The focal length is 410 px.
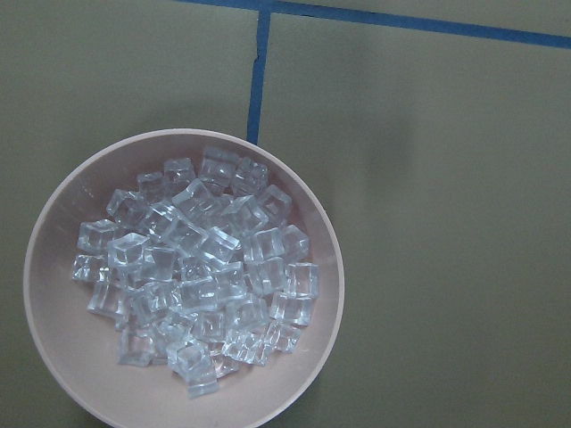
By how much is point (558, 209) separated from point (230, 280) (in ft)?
0.965

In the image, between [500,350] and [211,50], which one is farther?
[500,350]

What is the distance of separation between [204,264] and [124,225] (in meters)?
0.067

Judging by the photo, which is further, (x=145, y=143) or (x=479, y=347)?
(x=479, y=347)

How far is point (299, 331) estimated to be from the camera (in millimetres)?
313

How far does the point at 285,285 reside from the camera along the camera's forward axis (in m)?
0.310

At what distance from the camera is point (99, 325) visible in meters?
0.311

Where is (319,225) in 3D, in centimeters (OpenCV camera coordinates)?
(2.3, 0.8, 28.1)

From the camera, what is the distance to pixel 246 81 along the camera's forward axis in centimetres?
34.9

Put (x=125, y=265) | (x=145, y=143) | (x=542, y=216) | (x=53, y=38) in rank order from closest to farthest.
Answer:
(x=145, y=143) → (x=125, y=265) → (x=53, y=38) → (x=542, y=216)

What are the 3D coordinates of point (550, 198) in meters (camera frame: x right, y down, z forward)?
(0.234, -0.013, 0.364)

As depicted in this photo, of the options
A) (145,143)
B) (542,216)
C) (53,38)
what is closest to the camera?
(145,143)

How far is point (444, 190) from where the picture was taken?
0.360 metres

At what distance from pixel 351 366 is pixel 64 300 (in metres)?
0.238

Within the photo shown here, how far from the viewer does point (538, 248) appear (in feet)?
1.202

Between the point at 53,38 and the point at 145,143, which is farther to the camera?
the point at 53,38

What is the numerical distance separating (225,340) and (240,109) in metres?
0.189

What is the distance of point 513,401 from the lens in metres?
0.373

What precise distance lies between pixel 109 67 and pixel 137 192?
0.119 meters

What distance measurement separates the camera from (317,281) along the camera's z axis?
30.8 cm

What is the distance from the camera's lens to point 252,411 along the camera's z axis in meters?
0.285

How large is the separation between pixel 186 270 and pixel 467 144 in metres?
0.259

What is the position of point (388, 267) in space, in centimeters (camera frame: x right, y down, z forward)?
(8.9, 4.8, 36.2)
